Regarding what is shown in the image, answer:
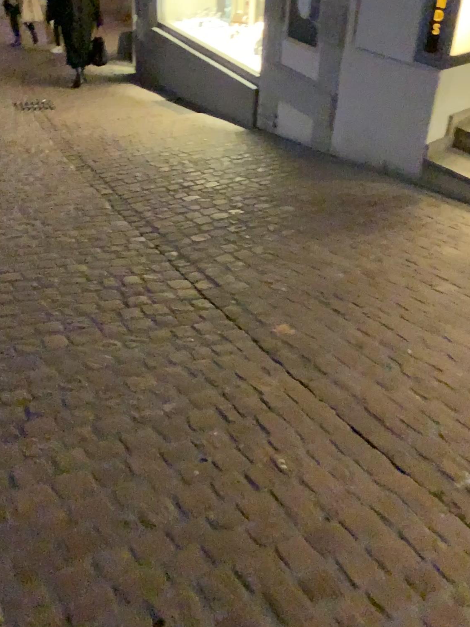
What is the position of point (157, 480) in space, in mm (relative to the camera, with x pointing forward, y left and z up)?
(1851, 216, -466)

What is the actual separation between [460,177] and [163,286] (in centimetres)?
202

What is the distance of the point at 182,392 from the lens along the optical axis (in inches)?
88.4

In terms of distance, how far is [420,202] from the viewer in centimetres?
394

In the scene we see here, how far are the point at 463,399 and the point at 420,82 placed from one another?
2.45 m

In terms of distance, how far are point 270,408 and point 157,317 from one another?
2.48 ft

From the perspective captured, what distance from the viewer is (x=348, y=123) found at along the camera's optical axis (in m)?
4.59

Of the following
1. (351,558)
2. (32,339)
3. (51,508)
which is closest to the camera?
(351,558)

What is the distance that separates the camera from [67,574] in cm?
155

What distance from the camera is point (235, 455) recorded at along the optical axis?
1966 millimetres

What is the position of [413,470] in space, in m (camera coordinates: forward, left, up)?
(1.94, -0.53, -0.46)

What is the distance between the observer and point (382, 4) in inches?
162

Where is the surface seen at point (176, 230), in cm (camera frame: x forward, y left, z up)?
(367, 32, 46)

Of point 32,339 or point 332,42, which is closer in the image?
point 32,339

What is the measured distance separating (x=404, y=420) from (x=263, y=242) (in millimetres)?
1568

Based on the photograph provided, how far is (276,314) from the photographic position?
9.16 feet

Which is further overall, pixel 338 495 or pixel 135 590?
pixel 338 495

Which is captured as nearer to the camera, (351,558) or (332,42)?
(351,558)

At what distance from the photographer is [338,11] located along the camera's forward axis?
447 centimetres

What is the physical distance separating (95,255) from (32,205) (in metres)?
0.87

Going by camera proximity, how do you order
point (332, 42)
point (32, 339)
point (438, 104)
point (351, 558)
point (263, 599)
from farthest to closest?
point (332, 42) > point (438, 104) > point (32, 339) > point (351, 558) > point (263, 599)

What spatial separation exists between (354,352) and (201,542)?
111cm

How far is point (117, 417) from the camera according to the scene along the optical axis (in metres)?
2.10
